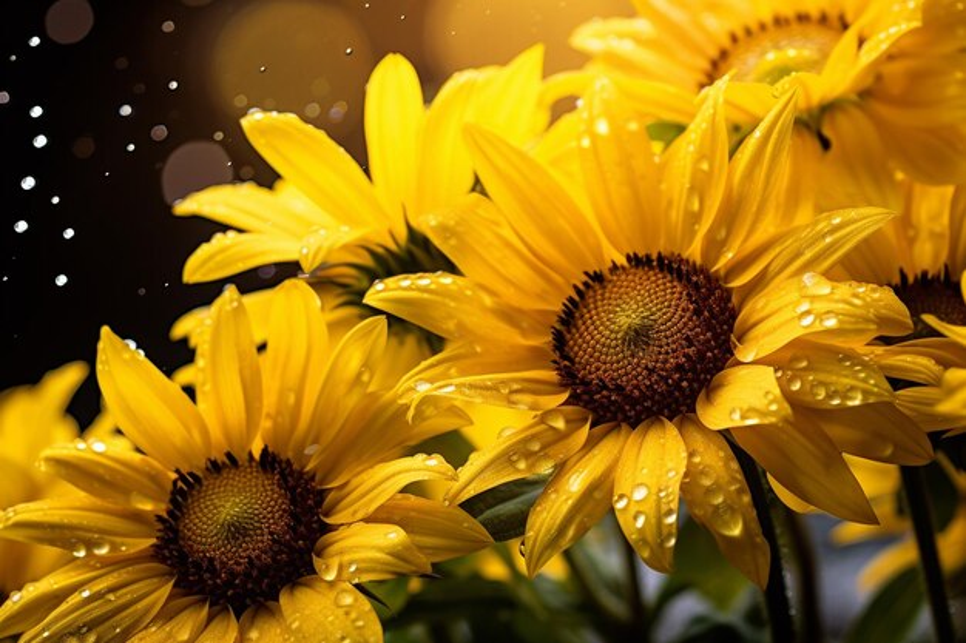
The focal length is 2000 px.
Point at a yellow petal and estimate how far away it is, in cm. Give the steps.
Position in the image: (292, 367)
Endpoints: (287, 455), (298, 279)
Size in the image = √((298 - 287)² + (455 - 279)²) = 176 px
Real size ≈ 4.0 cm
Distance from the camera = focal length · real size / size in the image = 2000 · 4.0 / 176 = 45.5 cm
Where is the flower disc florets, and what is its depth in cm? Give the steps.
Position in the image: (644, 338)
Endpoints: (562, 384), (726, 290)
Size in the image = √((726 - 562)² + (384 - 290)²) = 189 px
Real size ≈ 4.2 cm
Distance from the camera = focal length · real size / size in the image = 2000 · 4.2 / 189 = 44.4 cm
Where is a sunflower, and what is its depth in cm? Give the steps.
Position in the image: (658, 335)
Endpoints: (431, 228), (926, 455)
Size in the image = √((926 - 431)² + (455 - 228)²) = 545 px
Real size ≈ 11.9 cm
Distance from the camera = focal length · real size / size in the image = 2000 · 11.9 / 545 = 43.7 cm
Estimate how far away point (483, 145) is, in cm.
44.7
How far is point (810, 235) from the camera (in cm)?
42.7
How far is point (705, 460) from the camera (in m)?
0.413
